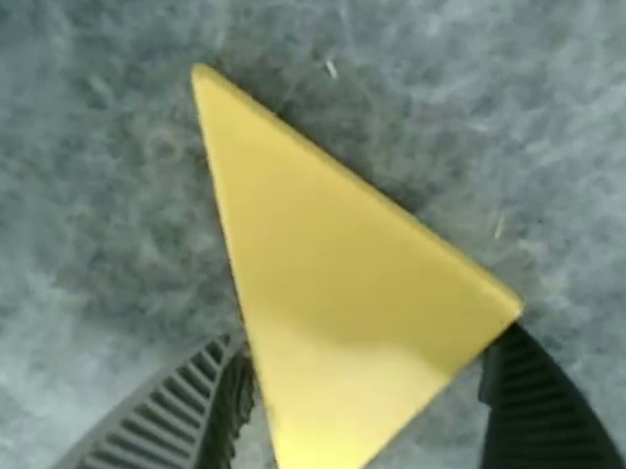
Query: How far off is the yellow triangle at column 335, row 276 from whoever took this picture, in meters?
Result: The camera is 0.108m from the yellow triangle at column 335, row 276.
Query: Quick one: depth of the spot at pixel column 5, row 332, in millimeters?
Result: It's about 114mm away.
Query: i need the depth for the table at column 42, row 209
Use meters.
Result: Approximately 0.104m.
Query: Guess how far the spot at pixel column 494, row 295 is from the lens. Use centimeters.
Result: It's about 10.8cm away.
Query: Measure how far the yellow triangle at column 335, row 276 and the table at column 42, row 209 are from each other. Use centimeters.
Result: I'd say 5.3cm.
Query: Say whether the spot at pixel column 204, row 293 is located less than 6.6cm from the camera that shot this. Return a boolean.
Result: False
